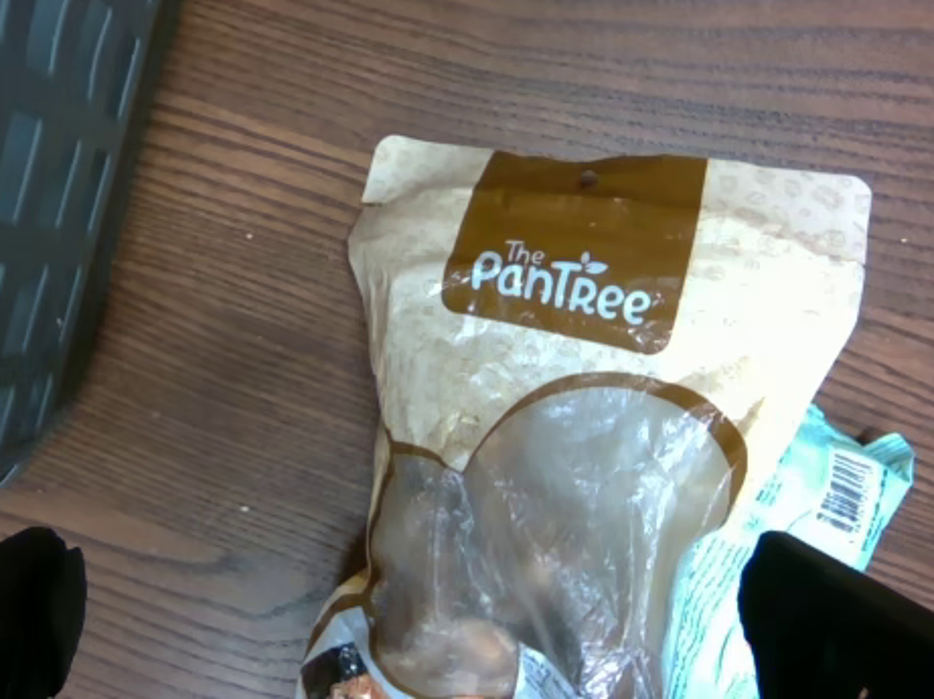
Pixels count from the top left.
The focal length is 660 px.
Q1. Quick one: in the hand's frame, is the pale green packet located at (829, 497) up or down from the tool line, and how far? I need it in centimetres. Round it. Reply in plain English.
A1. In the tool frame, the vertical correction needed to align with the pale green packet located at (829, 497) is 7 centimetres down.

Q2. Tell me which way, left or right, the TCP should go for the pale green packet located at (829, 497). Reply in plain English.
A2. With the gripper as reference, the pale green packet located at (829, 497) sits to the right.

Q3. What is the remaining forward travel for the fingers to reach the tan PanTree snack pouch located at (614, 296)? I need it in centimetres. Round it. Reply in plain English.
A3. The forward distance from the fingertips along the tool axis to the tan PanTree snack pouch located at (614, 296) is 11 centimetres.

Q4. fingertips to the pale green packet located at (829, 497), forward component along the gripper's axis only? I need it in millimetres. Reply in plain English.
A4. The remaining forward travel before the fingers are even with the pale green packet located at (829, 497) is 99 millimetres.

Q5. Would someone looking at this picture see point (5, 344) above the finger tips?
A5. Yes.

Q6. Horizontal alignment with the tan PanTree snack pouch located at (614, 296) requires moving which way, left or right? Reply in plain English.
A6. From the hand's current position, the tan PanTree snack pouch located at (614, 296) is to the right.

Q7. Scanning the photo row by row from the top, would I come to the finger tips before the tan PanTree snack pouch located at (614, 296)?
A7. No.

